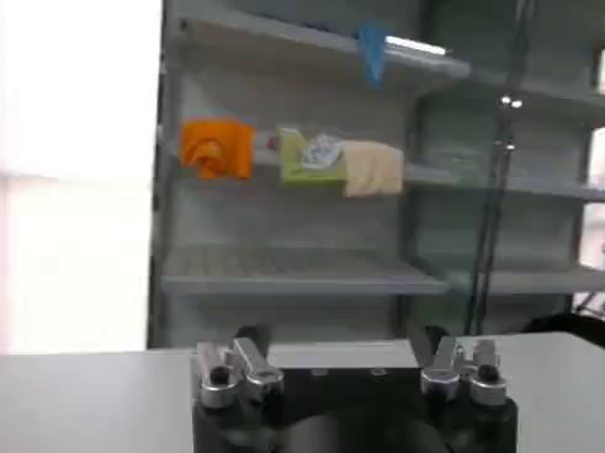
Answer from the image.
When the spot at pixel (x=561, y=309) and the spot at pixel (x=72, y=118) are compared by camera distance, the farther is the spot at pixel (x=561, y=309).
Measured from the camera, the spot at pixel (x=350, y=89) is 5 ft away.
Between the spot at pixel (x=535, y=163) and the spot at pixel (x=81, y=118), the one more in the foreground is the spot at pixel (x=81, y=118).
The distance between the camera and the spot at pixel (x=392, y=88) comes out to 5 ft.
